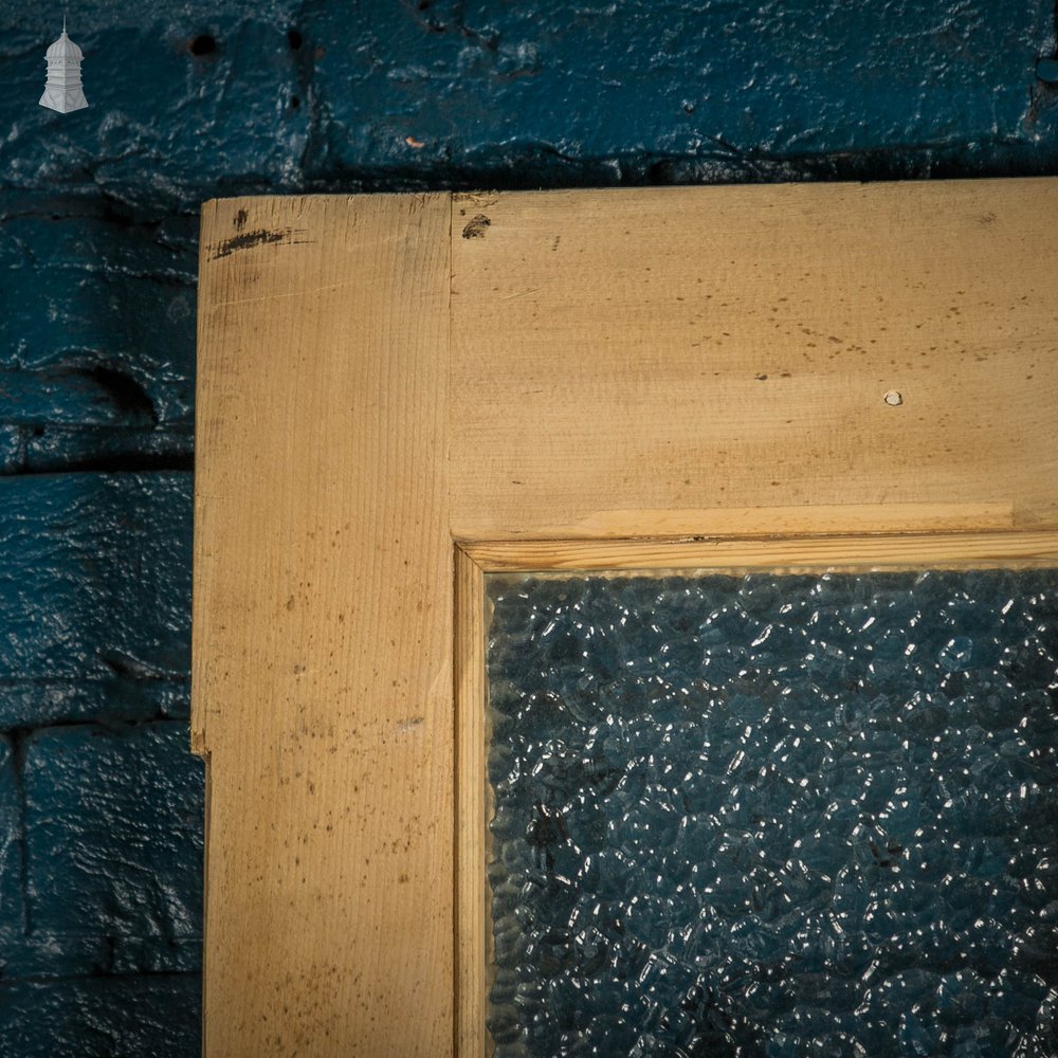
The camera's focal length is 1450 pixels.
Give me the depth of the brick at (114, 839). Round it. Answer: 0.43 m
